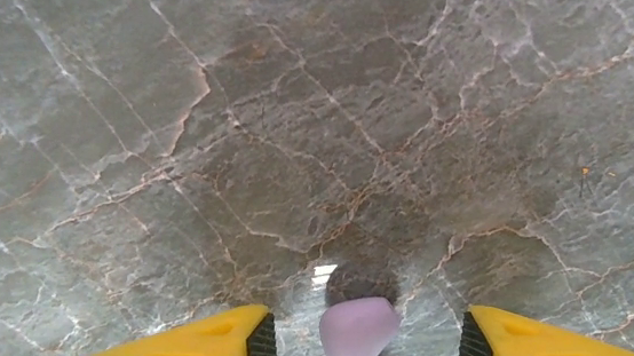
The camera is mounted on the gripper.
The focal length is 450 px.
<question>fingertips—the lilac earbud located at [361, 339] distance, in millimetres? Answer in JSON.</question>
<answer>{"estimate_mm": 5}</answer>
